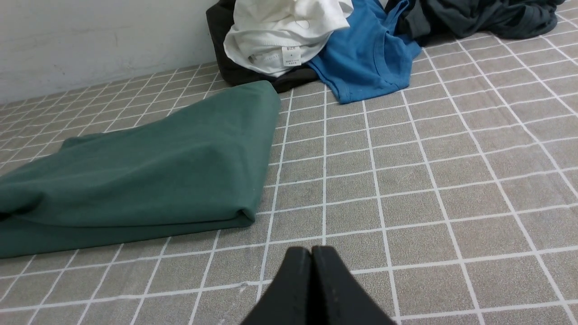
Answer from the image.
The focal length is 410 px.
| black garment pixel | (x=235, y=72) |
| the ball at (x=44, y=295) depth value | Ball not found. |
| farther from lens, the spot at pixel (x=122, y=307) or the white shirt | The white shirt. |
